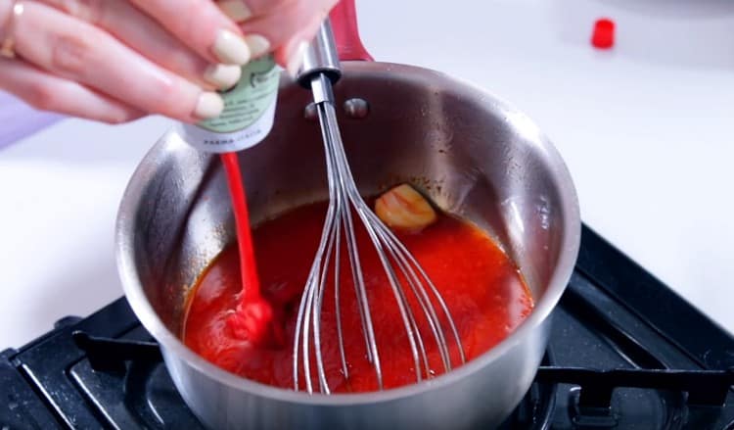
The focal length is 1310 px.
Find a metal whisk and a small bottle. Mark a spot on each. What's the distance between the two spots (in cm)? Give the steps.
Metal whisk: at (381, 241), depth ≈ 52.0 cm
Small bottle: at (240, 112), depth ≈ 41.0 cm
Offset in the image plane ≈ 6.2 cm
Depth offset = 52.0 − 41.0 = 11.0 cm
Distance = √(offset in the image plane² + depth offset²) = √(6.2² + 11.0²) = 12.6 cm
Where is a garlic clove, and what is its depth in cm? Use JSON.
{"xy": [404, 209], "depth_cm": 53.5}
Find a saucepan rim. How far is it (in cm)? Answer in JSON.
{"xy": [350, 399], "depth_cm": 39.3}
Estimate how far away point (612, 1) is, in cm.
65.8
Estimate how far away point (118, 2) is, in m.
0.388
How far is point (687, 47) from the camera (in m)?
0.625
